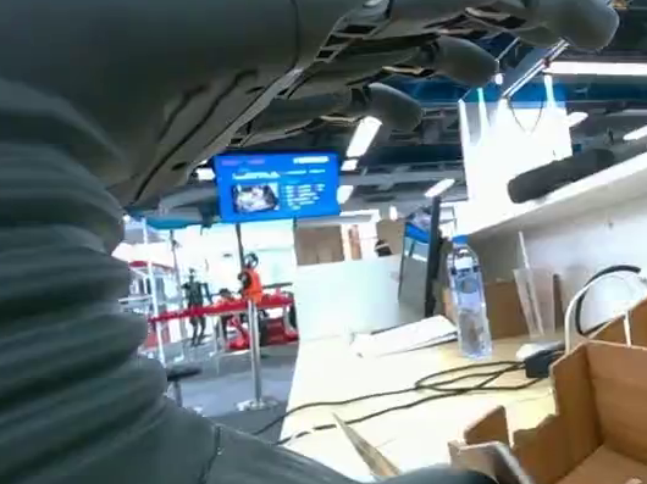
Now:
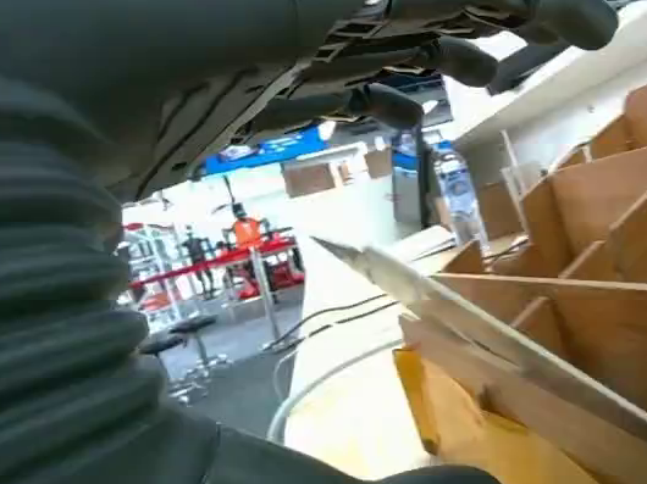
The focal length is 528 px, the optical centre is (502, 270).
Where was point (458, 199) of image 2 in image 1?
[466, 297]
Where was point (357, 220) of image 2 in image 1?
[360, 294]
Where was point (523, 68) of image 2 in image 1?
[548, 183]
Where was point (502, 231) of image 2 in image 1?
[506, 330]
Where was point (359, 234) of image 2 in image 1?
[360, 309]
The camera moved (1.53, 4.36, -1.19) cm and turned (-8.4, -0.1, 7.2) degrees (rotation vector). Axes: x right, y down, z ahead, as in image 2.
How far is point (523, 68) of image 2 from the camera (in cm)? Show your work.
Same point in image 1: (548, 183)
Lens distortion: small
Without the rotation = (548, 183) rotated by (8.4, 0.1, -7.2) degrees = (534, 96)
Parallax in y = 96 − 68 = 28 px
Pixels from centre = 96 − 270 = -174 px
Depth = (focal length × move down − pixels from centre × move ahead) / parallax = (528 × 4.36 − (-174) × (-1.19)) / 28 = (2302.08 − 207.06) / 28 = 2095.02 / 28 = 74.8 cm
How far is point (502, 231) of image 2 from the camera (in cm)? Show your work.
Same point in image 1: (506, 330)
Lens distortion: small
Without the rotation = (506, 330) rotated by (8.4, 0.1, -7.2) degrees = (509, 252)
Parallax in y = 252 − 231 = 21 px
Pixels from centre = 252 − 270 = -18 px
Depth = (focal length × move down − pixels from centre × move ahead) / parallax = (528 × 4.36 − (-18) × (-1.19)) / 21 = (2302.08 − 21.42) / 21 = 2280.66 / 21 = 108.6 cm
